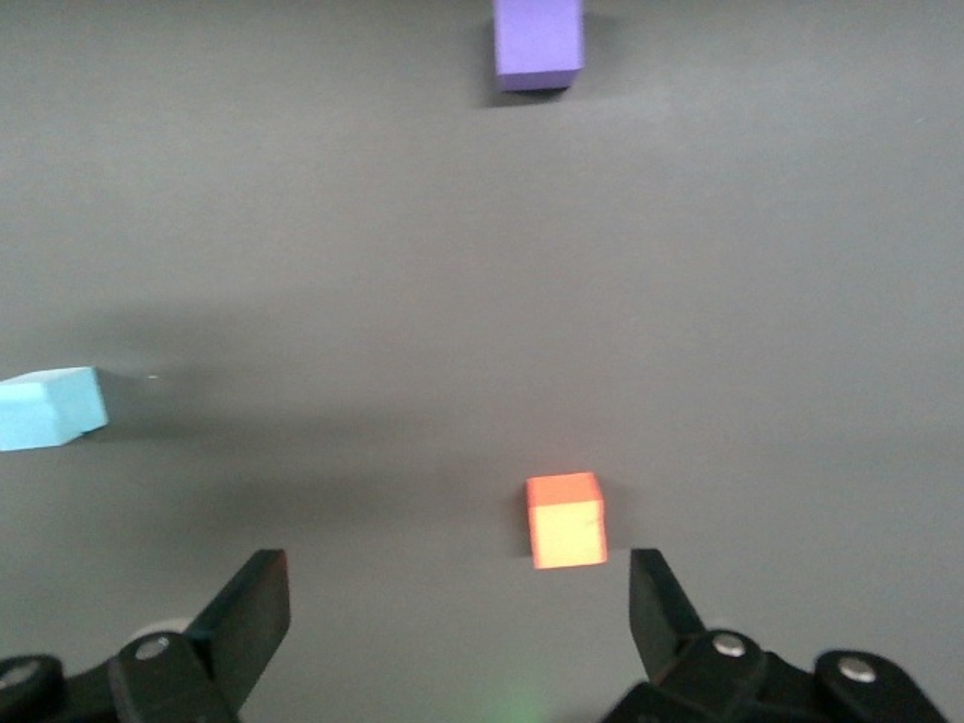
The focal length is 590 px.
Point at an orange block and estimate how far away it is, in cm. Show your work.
Position in the image: (567, 527)
Opposite edges: (562, 474), (571, 566)
Span in pixels = sqrt((571 - 562)^2 + (566 - 474)^2) = 92 px
Physical span ≈ 8.4 cm
Depth = focal length * physical span / span in pixels = 590 * 8.4 / 92 = 53.9 cm
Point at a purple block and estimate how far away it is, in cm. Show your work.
Position in the image: (536, 30)
Opposite edges: (496, 46), (582, 43)
Span in pixels = sqrt((582 - 496)^2 + (46 - 43)^2) = 86 px
Physical span ≈ 6.4 cm
Depth = focal length * physical span / span in pixels = 590 * 6.4 / 86 = 43.9 cm
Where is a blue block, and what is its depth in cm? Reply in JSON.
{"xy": [48, 407], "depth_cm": 50.3}
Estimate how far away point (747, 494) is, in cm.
57.5
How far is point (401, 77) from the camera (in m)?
0.495
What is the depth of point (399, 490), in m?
0.583
